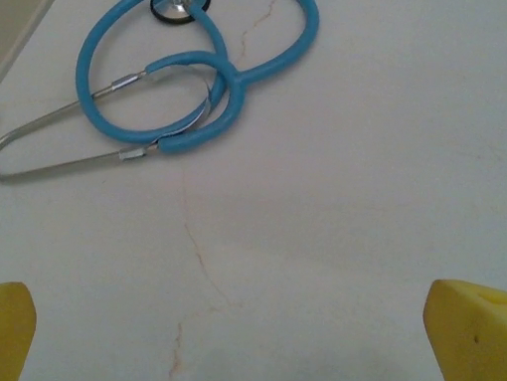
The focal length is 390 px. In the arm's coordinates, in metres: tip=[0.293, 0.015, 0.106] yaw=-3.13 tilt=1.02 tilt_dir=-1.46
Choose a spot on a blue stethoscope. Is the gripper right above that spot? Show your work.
Blue stethoscope: at (231, 82)
Where the gripper would land: (263, 346)
Offset right in the image ≈ -0.008 m
Offset up in the image ≈ 0.141 m
Image right, in the arm's axes = (cos(yaw), sin(yaw)) = (cos(-3.13), sin(-3.13)) = (-1.000, -0.012)
Image up, in the arm's axes = (-sin(yaw), cos(yaw)) = (0.012, -1.000)
Move = offset right * image right + offset up * image up = -0.008 * (-1.000, -0.012) + 0.141 * (0.012, -1.000) = (0.010, -0.141) m
Goal = tip + move = (0.293, 0.015) + (0.010, -0.141) = (0.303, -0.126) m
Distance to move = sqrt(0.010^2 + (-0.141)^2) = 0.141 m
Lined up (within 0.02 m)? 0.141 >= 0.02, so no
